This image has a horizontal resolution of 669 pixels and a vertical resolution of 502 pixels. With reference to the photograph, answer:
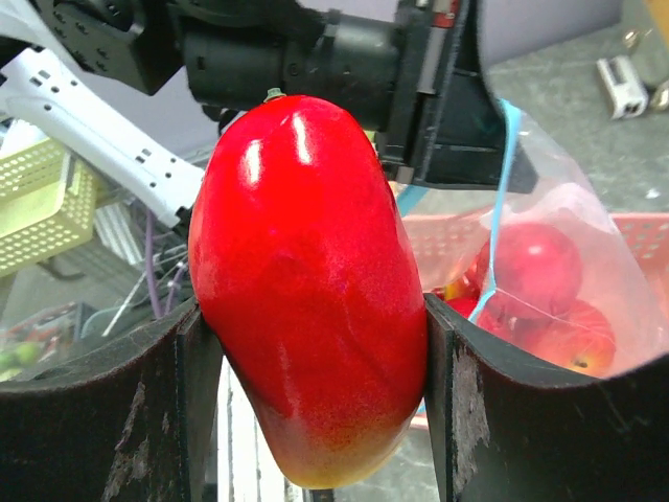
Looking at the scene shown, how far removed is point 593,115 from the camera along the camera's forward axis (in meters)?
0.562

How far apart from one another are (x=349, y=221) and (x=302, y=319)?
0.092 feet

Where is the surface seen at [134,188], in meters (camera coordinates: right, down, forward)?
(-0.213, -0.061, 0.419)

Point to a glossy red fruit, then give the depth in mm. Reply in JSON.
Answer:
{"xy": [314, 272], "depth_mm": 102}

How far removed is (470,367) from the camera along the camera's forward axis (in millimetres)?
89

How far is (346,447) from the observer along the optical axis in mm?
117

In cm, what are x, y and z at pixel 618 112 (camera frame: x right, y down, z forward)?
(36.4, -17.9, 53.6)

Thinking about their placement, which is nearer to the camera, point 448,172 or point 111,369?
point 111,369

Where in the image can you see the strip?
[500,196]

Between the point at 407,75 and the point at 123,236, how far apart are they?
45.87 inches

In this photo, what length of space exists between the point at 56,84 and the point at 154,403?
1.329 feet

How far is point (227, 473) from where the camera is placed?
0.426 m

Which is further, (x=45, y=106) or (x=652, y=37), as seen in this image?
(x=652, y=37)

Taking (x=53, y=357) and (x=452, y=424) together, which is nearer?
(x=452, y=424)

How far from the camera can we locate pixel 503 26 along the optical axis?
65.6 centimetres

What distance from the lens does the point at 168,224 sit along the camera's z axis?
0.439 metres

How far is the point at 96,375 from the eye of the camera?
6.9 centimetres

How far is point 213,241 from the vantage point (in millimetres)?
109

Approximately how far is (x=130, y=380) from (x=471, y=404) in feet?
0.227
